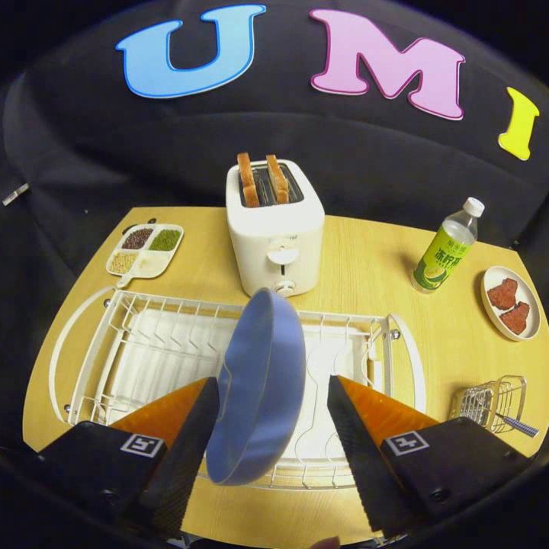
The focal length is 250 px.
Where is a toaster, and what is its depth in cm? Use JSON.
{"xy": [275, 229], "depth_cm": 28.7}
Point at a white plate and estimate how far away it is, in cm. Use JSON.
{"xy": [489, 280], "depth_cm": 41.3}
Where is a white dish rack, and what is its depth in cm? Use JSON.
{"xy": [160, 340], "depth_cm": 33.7}
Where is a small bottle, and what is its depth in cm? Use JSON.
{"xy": [455, 237], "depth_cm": 30.5}
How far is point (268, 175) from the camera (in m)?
0.36
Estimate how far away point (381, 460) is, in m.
0.06
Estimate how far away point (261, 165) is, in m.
0.39
